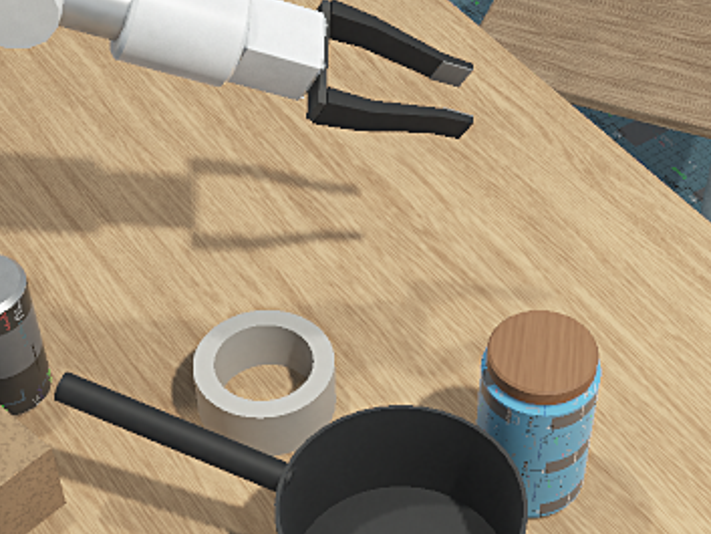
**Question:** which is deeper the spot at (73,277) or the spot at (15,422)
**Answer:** The spot at (73,277).

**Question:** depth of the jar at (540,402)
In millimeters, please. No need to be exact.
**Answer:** ~1013 mm.

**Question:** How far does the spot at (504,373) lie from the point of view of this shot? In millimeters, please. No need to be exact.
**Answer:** ~1018 mm.

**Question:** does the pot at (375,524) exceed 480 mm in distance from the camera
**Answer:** Yes.

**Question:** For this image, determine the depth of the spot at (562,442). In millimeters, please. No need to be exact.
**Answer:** ~1044 mm.

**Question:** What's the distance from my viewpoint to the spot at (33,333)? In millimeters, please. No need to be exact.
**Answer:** ~1146 mm.

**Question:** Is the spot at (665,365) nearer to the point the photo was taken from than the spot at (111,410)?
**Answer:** No.

